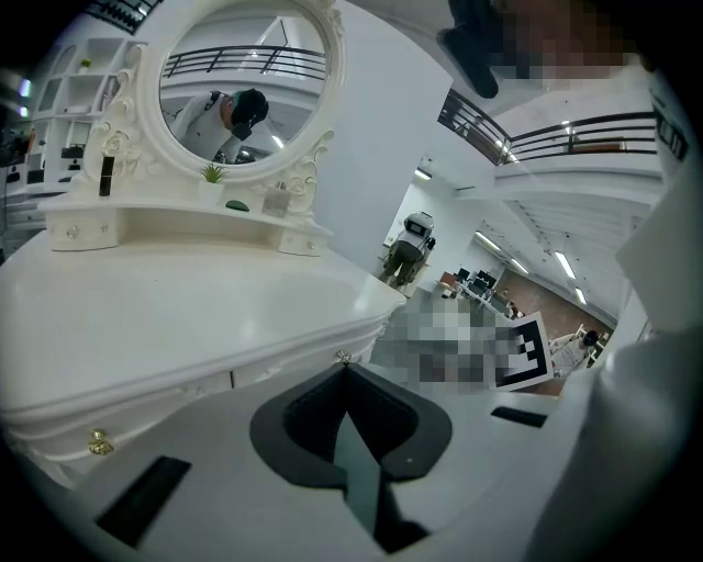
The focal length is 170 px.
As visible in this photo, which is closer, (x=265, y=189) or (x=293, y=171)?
(x=265, y=189)

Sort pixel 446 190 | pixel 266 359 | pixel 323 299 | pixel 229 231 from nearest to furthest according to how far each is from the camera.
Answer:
1. pixel 266 359
2. pixel 323 299
3. pixel 229 231
4. pixel 446 190

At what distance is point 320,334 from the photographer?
231 millimetres

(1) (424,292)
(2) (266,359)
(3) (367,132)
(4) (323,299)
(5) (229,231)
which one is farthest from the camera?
(1) (424,292)

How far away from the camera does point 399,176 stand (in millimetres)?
752

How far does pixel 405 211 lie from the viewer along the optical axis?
10.417 ft

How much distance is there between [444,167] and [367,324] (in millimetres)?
3412

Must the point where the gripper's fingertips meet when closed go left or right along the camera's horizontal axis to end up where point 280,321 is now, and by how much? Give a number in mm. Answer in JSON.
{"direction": "left", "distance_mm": 101}

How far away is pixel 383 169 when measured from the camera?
2.364ft

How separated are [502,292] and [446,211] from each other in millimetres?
3071

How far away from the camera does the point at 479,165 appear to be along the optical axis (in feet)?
6.14

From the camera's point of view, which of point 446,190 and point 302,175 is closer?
point 302,175

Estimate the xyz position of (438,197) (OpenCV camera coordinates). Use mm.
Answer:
(1942, -1791, 3071)

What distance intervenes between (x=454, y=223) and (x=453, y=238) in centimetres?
35.6

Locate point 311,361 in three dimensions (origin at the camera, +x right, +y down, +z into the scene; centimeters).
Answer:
(-6.0, 13.3, 25.1)

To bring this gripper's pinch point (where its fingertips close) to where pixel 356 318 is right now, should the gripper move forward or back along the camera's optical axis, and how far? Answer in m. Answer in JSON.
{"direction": "forward", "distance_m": 0.187}

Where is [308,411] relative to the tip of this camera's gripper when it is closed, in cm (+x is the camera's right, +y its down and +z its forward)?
(-2.7, 0.9, -4.4)

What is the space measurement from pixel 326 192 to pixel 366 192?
194 millimetres

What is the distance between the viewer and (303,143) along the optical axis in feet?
1.33

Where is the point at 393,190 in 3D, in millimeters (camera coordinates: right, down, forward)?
(237, -468, 781)

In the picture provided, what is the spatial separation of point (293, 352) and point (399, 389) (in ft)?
0.59

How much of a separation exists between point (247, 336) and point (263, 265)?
216 mm

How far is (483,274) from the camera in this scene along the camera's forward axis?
4057mm

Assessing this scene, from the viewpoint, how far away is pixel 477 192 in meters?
2.47

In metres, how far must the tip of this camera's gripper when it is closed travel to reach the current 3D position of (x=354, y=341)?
0.22

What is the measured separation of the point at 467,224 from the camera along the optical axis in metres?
3.29

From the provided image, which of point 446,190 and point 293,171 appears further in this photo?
point 446,190
